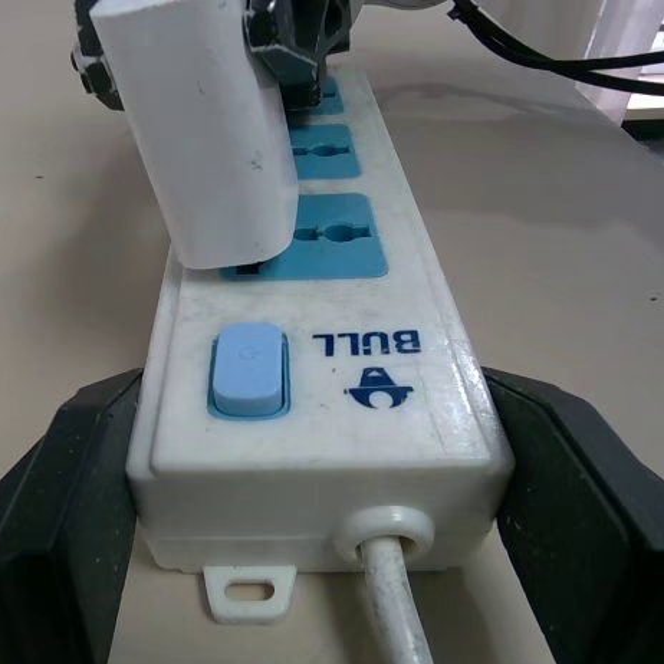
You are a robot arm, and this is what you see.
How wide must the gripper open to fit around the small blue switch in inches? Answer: 0.4
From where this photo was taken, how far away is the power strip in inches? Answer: 3.1
